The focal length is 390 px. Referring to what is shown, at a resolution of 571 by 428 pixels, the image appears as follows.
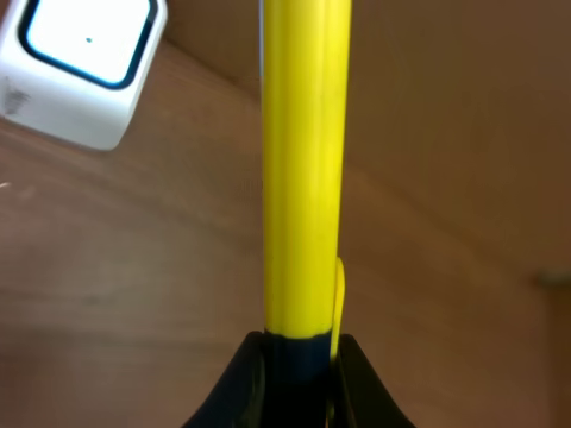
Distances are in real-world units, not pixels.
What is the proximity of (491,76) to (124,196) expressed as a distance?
1.095ft

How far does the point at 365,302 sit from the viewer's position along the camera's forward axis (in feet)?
1.522

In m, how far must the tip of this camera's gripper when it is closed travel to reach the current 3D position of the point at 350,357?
0.026

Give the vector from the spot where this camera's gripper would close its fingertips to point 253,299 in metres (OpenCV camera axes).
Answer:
(-0.035, 0.049, 0.286)

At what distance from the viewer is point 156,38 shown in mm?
298

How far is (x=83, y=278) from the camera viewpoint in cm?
30.3

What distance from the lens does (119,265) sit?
12.58 inches

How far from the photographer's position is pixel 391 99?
0.380m

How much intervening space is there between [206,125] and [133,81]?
112mm

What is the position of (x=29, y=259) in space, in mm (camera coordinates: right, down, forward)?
(-184, 33, 286)

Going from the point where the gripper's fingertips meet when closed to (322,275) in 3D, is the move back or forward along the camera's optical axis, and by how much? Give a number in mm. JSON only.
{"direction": "back", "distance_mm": 24}

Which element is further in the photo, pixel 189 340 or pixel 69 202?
pixel 189 340

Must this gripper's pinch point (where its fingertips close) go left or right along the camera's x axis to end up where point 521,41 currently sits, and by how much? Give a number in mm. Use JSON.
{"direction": "right", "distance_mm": 180}

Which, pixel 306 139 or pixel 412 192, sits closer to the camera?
pixel 306 139

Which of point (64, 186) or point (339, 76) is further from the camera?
point (64, 186)

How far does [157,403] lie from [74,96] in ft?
0.785

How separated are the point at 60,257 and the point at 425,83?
34.2cm

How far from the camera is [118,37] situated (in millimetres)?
283

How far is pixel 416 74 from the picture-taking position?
346 millimetres

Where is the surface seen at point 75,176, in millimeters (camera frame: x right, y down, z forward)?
(-167, -30, 316)

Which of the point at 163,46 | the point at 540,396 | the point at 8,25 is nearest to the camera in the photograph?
the point at 8,25

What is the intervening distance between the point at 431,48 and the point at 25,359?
1.275 ft

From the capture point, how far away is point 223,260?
37.1 cm

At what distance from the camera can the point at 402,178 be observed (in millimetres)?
494

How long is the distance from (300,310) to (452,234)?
22.49 inches

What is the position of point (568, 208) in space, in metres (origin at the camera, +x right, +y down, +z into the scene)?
(0.367, -0.007, 0.477)

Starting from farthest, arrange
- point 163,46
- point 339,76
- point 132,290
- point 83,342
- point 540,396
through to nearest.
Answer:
point 540,396 → point 163,46 → point 132,290 → point 83,342 → point 339,76
